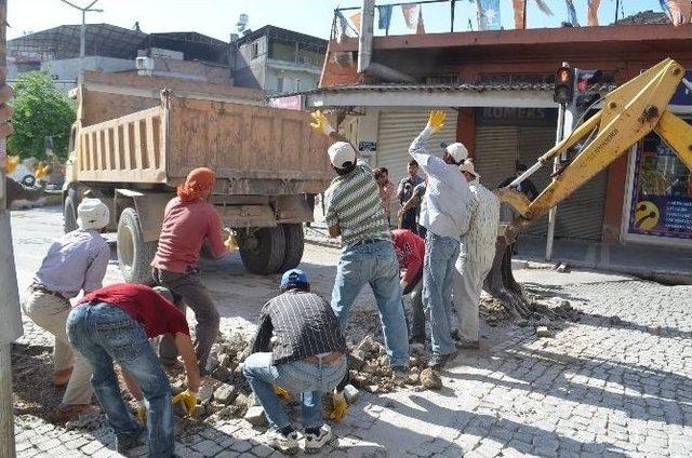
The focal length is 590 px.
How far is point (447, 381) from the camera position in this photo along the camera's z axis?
465cm

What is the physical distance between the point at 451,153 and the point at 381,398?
81.5 inches

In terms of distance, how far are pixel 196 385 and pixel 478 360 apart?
265cm

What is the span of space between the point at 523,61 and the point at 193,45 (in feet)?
95.1

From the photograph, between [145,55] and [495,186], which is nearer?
[495,186]

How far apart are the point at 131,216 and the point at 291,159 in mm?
2113

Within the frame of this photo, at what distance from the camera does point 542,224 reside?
45.1 feet

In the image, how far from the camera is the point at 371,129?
1480 cm

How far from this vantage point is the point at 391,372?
4.61 metres

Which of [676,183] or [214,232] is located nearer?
[214,232]

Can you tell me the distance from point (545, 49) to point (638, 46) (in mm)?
1870

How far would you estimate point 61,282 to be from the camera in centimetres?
376

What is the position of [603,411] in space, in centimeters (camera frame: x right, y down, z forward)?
(186, 132, 423)

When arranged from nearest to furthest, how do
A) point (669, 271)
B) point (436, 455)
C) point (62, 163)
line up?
point (436, 455)
point (669, 271)
point (62, 163)

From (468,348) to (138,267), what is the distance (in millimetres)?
3979

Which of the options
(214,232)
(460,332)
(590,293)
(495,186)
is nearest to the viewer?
(214,232)

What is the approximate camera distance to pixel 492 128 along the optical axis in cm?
1395

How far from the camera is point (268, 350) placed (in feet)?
11.9

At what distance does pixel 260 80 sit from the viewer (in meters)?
33.6

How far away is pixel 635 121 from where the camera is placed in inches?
249

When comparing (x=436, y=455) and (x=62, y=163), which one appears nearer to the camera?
(x=436, y=455)

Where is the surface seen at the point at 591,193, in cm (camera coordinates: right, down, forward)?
(552, -79, 1313)

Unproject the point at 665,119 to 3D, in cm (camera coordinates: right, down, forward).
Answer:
(348, -119, 638)
